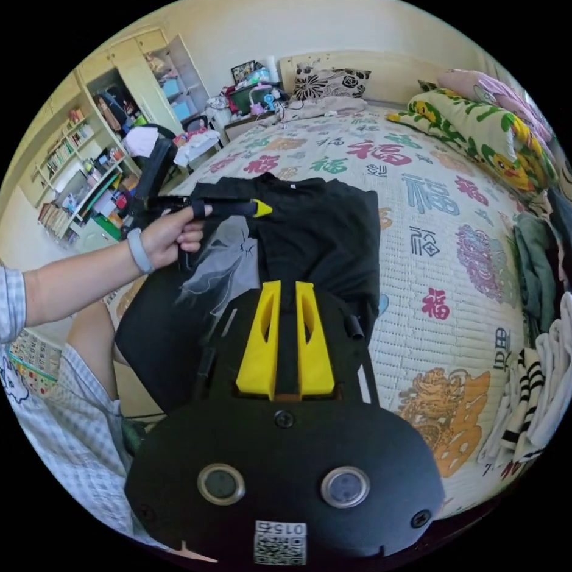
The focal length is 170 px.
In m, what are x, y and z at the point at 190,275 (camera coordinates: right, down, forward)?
(-0.197, -0.023, 0.321)

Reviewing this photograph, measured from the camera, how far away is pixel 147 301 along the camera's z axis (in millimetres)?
330

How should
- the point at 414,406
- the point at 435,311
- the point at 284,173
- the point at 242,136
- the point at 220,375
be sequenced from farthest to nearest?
the point at 242,136 > the point at 284,173 > the point at 435,311 > the point at 414,406 > the point at 220,375

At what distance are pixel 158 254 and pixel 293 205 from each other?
26.6 cm

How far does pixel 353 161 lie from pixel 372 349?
473 mm

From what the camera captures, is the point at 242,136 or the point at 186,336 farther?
the point at 242,136

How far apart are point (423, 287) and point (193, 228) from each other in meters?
0.350

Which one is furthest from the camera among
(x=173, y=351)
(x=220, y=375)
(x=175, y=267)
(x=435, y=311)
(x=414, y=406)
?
(x=175, y=267)

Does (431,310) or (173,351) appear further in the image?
(173,351)

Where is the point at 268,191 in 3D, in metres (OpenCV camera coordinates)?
(-0.043, -0.231, 0.379)

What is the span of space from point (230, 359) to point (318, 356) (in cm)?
3.8

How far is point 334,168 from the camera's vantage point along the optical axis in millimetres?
373

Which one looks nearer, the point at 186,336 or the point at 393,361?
the point at 393,361

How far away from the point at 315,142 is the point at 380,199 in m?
0.428

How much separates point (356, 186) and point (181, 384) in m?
0.513

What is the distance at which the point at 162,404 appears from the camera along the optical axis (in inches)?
8.36

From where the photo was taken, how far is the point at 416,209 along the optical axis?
0.258 metres

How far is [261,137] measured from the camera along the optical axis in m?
0.712

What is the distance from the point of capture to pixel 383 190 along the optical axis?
11.82 inches

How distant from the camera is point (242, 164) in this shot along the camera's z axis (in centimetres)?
53.2

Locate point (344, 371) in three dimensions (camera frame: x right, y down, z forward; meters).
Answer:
(0.024, 0.035, 0.063)

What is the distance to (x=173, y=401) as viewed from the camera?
0.686 feet

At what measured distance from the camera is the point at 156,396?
8.72 inches
